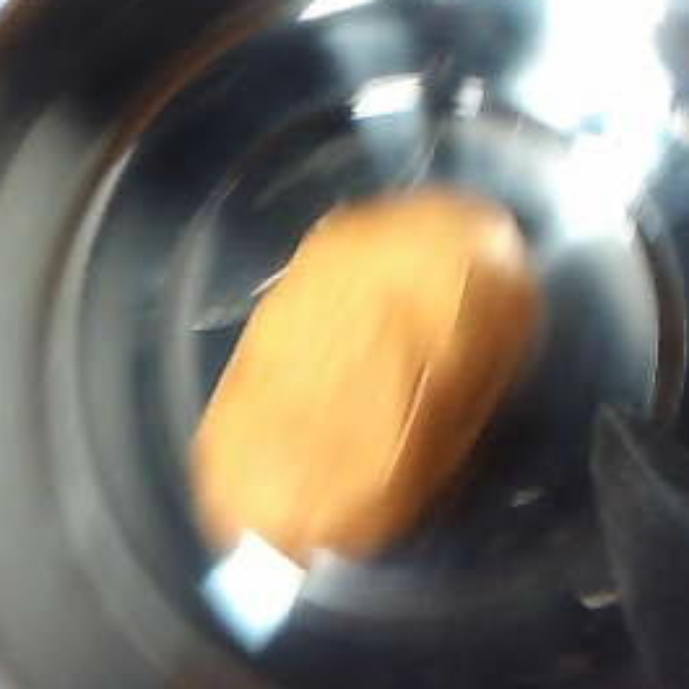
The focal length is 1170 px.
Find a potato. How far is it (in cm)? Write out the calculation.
Location: (370, 373)
Edges: (265, 539), (472, 196)
Apparent size = √((472 - 265)² + (539 - 196)²) = 401 px
Real size ≈ 8.6 cm
Distance = focal length · real size / apparent size = 1170 · 8.6 / 401 = 25.1 cm
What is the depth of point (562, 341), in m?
0.299
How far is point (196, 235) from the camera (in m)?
0.333
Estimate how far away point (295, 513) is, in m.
0.243
